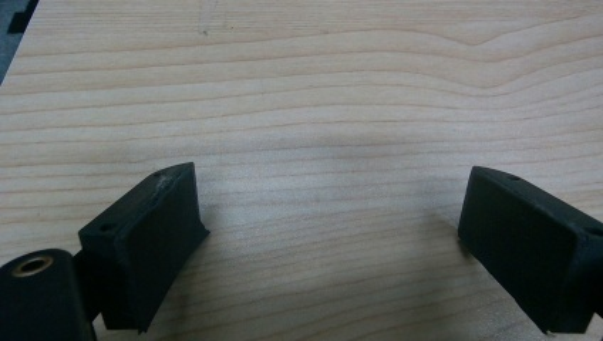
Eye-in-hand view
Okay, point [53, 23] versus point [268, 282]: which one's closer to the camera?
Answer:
Point [268, 282].
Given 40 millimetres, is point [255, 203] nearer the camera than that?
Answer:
No.
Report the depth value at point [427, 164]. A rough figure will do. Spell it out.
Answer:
One hundred fourteen millimetres.
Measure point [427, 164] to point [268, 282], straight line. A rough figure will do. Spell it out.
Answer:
Seventy millimetres.
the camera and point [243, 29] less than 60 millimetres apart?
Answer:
No.
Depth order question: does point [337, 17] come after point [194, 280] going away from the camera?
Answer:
Yes.
